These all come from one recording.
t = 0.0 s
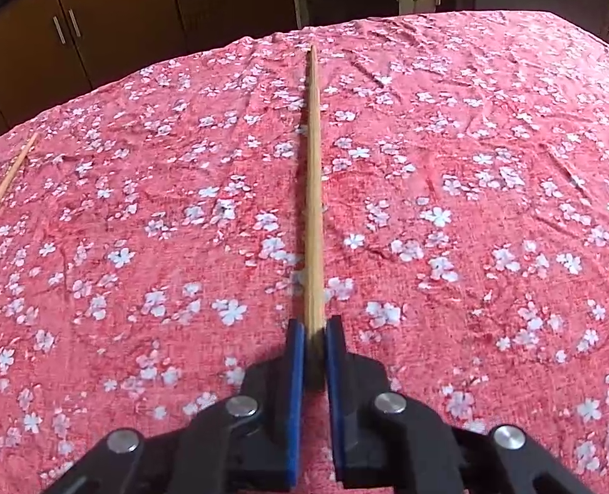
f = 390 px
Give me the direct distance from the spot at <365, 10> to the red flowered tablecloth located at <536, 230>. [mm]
926
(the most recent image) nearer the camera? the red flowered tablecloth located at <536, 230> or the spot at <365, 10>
red flowered tablecloth located at <536, 230>
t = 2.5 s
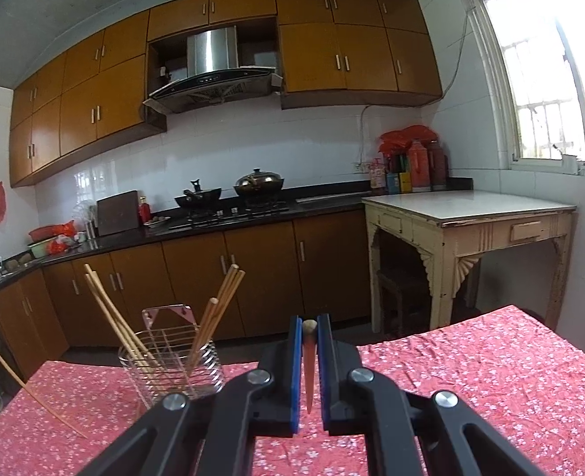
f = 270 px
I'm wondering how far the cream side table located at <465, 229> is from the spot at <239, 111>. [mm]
1682
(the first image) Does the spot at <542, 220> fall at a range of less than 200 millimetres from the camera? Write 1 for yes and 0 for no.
1
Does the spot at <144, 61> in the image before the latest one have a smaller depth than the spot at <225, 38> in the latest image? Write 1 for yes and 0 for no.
1
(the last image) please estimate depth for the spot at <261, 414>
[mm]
65
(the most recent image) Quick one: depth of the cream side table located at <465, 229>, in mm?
657
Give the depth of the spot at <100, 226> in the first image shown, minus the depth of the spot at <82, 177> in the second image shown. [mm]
-1608
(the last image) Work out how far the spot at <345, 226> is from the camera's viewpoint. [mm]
1445
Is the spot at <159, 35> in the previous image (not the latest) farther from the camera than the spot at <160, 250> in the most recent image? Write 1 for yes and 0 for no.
0
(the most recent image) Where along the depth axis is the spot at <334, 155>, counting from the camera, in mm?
1908
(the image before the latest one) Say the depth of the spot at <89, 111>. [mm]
258
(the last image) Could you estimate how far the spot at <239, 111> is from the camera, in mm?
1798
